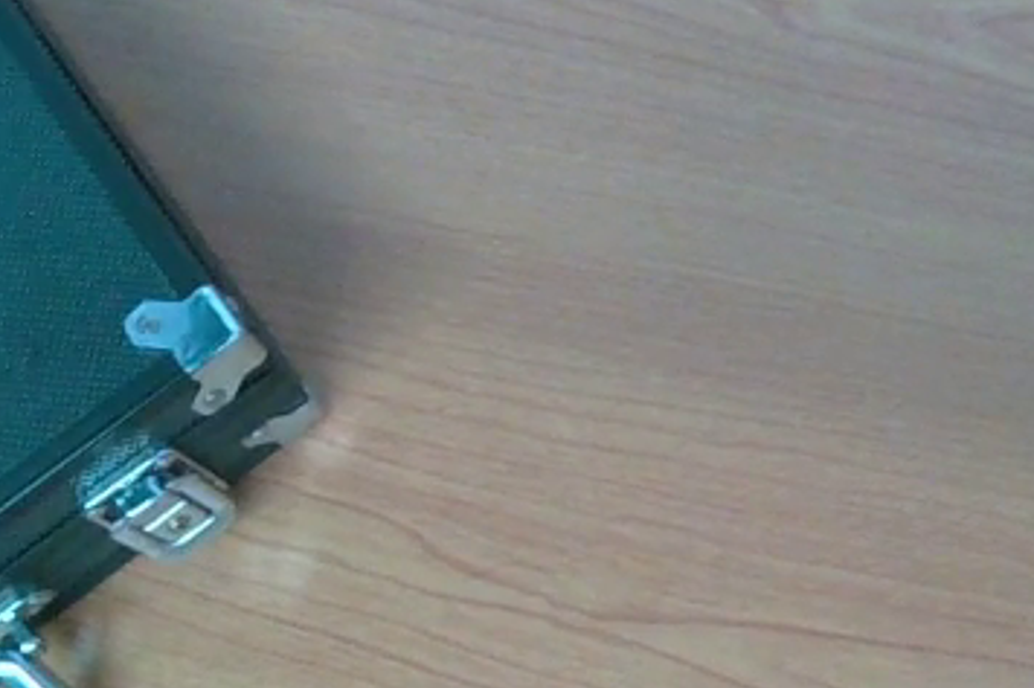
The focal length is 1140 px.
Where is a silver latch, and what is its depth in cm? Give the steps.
Pixel: (164, 506)
Edge pixels: (114, 535), (209, 474)
Size in the image = sqrt((209 - 114)^2 + (535 - 474)^2) = 113 px
True size: about 2.7 cm
Depth = focal length * true size / size in the image = 1140 * 2.7 / 113 = 27.2 cm
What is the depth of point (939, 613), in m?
0.29
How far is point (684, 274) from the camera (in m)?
0.32
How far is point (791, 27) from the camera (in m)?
0.33
